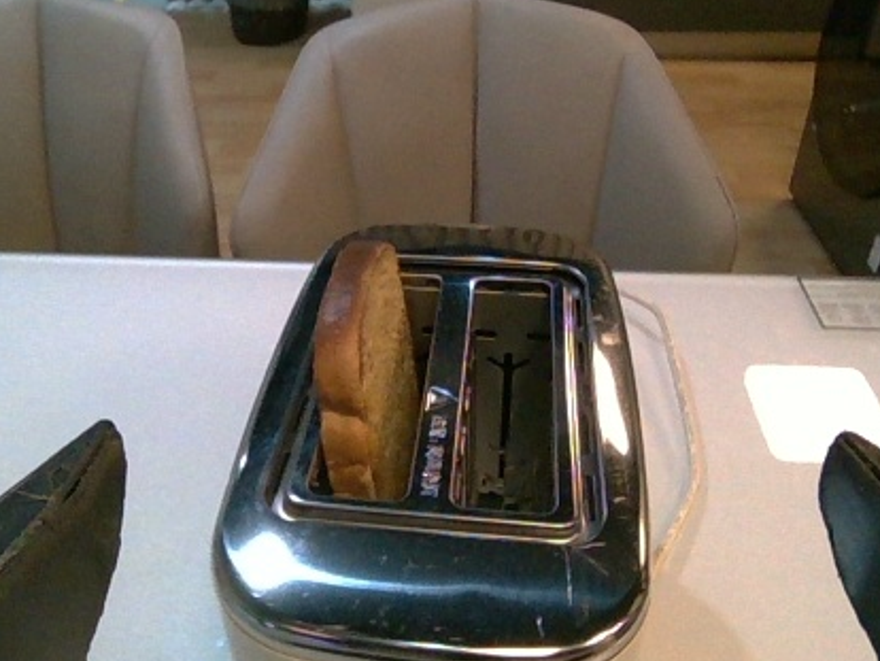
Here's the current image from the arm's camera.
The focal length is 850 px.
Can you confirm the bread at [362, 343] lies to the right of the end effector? No
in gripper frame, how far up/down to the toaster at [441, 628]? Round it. Shift 0.16 metres down.
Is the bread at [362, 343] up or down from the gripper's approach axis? It's down.
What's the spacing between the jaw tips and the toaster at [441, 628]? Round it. Distance is 0.19 metres.
